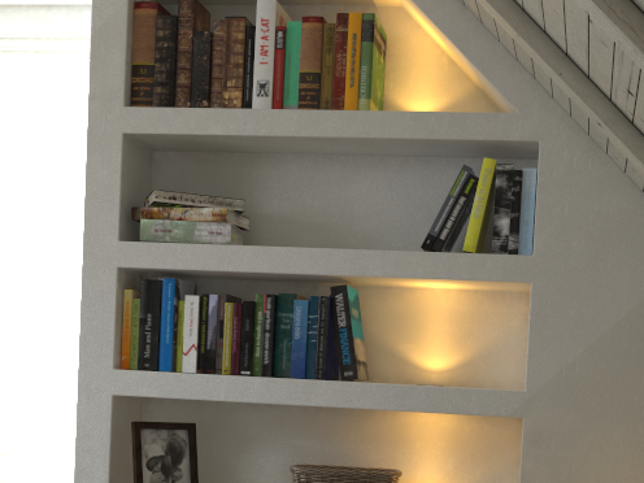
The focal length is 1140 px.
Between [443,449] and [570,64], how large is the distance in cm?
109

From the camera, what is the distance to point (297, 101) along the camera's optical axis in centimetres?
296

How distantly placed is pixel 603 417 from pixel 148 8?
152 centimetres

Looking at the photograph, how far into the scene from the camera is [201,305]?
115 inches

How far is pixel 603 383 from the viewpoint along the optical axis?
2.64 m

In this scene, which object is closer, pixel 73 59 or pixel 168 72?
pixel 168 72

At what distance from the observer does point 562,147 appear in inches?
108

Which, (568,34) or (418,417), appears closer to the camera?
(568,34)

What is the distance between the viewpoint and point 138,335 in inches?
117

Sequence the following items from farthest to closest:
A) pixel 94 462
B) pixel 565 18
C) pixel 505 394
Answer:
pixel 94 462 → pixel 505 394 → pixel 565 18

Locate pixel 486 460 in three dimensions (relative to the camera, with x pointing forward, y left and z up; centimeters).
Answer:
(287, -42, -55)

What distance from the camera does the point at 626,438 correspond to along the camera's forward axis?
8.55 ft

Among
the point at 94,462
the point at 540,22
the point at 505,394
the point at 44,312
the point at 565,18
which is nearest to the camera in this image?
the point at 565,18

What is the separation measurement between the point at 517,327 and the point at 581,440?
1.26ft

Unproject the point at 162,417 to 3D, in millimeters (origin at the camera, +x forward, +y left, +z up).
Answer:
(3087, 430, -472)

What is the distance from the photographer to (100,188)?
2992mm

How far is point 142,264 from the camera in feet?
9.65

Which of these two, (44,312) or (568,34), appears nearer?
(568,34)

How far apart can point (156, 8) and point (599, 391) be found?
1.46 meters

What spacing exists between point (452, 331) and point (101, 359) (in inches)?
35.2

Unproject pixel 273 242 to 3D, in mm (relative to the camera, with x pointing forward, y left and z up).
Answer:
(3081, 127, -5)

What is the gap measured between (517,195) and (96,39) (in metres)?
1.12

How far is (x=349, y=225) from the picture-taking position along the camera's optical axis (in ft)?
9.97
